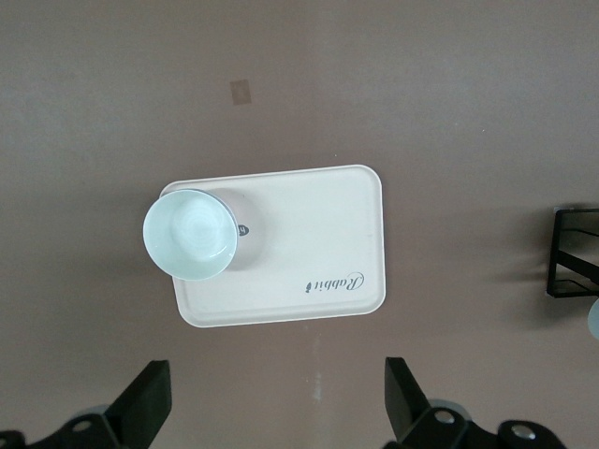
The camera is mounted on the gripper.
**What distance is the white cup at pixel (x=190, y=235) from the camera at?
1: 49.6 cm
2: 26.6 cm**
1: 49.6 cm

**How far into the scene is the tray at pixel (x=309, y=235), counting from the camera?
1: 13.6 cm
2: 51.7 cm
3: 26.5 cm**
2: 51.7 cm

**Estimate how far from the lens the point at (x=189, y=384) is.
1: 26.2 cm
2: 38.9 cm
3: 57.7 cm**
3: 57.7 cm

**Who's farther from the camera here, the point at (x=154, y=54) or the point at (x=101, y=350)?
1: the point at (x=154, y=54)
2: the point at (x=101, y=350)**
2: the point at (x=101, y=350)

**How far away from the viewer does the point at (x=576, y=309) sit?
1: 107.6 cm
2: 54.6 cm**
2: 54.6 cm

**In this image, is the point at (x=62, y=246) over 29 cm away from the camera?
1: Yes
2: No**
1: Yes

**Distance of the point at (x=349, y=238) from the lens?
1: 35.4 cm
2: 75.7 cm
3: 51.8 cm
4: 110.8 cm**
3: 51.8 cm

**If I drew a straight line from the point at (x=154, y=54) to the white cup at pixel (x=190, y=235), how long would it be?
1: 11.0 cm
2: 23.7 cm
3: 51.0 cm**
2: 23.7 cm

